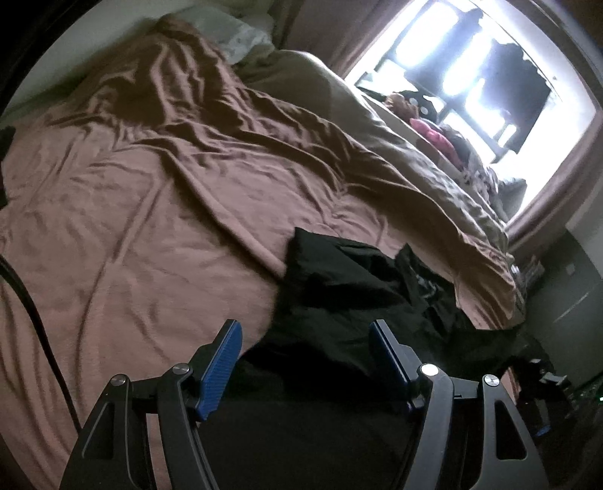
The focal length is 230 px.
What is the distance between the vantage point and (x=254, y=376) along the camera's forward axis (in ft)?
0.561

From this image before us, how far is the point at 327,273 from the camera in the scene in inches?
10.60

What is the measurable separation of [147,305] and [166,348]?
0.144ft

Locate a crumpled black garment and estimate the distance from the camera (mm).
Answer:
[339,287], 268 mm

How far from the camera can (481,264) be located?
574 millimetres

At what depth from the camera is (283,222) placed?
1.111 ft

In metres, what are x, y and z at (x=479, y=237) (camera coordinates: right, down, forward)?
(0.690, -0.096, 0.713)

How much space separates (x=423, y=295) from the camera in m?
0.387

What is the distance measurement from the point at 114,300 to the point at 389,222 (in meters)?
0.526

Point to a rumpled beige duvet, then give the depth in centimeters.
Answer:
(339, 98), 65.9 centimeters

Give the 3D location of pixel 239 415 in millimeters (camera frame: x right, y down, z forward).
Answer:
(-50, 120, 148)

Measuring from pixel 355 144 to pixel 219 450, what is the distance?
0.658 meters

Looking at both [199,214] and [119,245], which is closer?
[119,245]

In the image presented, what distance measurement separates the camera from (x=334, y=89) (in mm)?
642

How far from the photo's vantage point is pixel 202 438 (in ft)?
0.406

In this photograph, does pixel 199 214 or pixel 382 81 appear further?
pixel 382 81

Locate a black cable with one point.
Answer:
(34,312)

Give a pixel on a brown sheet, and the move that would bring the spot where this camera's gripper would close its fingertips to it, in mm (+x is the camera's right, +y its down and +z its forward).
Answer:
[150, 226], offset (-171, -75, 90)

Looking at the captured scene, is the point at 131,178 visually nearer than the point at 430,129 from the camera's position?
Yes

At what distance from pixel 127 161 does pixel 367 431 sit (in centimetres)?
46.3

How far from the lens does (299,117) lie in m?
0.545

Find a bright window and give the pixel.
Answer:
(471, 75)

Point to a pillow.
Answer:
[233, 34]
